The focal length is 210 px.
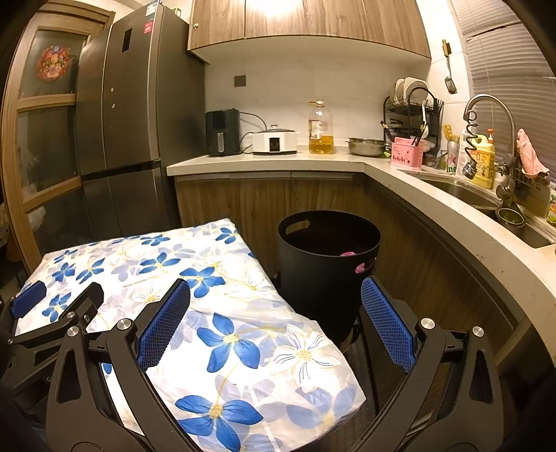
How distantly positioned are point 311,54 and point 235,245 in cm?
140.5

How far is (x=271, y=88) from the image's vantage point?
1274 mm

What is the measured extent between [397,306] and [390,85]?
1.691 metres

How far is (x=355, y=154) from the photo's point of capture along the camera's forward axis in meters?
1.226

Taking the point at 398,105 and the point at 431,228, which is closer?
the point at 431,228

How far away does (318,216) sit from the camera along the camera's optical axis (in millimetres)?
540

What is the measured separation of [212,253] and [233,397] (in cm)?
36.7

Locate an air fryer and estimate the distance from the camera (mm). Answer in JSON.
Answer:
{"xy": [222, 132], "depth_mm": 1176}

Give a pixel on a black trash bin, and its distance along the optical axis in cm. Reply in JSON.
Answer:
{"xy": [328, 264], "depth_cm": 34.2}

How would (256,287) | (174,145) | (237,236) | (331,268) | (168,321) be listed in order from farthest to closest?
(174,145)
(237,236)
(256,287)
(331,268)
(168,321)

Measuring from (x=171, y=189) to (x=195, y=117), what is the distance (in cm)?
55.7

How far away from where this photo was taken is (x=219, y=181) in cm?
100.0

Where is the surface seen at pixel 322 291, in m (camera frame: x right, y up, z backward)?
(0.087, -0.130, -0.371)

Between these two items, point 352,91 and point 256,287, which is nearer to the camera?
point 256,287

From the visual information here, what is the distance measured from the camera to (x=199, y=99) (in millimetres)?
1232

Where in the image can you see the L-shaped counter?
(382, 167)

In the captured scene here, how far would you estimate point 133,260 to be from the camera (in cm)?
43.6

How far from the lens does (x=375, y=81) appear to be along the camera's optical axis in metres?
1.162

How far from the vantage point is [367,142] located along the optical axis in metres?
1.137

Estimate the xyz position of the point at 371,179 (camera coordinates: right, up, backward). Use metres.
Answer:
(0.419, 0.181, -0.841)
